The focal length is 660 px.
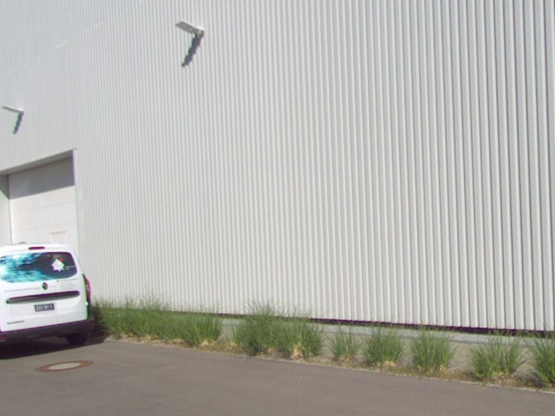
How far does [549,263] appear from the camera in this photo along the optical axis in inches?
338

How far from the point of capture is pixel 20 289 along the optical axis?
10.7 m

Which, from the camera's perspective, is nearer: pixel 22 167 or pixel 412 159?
pixel 412 159

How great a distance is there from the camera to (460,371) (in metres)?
7.37

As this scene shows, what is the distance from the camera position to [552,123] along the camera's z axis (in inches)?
340

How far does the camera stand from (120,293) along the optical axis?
17.1m

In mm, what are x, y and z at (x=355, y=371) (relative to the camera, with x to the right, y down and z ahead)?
(952, 1917, 7783)

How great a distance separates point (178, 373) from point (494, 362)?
4068 millimetres

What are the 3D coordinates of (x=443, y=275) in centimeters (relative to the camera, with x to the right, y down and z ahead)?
(255, 99, 987)

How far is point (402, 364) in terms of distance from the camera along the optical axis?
25.3 feet

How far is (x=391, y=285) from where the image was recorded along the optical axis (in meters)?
10.6

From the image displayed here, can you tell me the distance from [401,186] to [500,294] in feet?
7.84

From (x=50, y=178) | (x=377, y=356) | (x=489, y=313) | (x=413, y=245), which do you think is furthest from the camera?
(x=50, y=178)

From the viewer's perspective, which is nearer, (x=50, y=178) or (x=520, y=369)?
(x=520, y=369)

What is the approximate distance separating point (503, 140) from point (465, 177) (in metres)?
0.80

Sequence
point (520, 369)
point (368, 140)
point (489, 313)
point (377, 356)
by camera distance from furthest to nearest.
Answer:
point (368, 140) → point (489, 313) → point (377, 356) → point (520, 369)

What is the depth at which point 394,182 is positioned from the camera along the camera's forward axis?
1061cm

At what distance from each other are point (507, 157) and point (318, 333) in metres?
3.56

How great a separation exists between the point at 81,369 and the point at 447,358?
539cm

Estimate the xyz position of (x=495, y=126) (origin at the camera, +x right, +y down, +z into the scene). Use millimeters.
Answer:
(3117, -1130, 9284)

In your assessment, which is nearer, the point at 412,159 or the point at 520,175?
the point at 520,175

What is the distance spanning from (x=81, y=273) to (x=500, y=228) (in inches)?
273

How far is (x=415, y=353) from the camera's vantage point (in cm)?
745
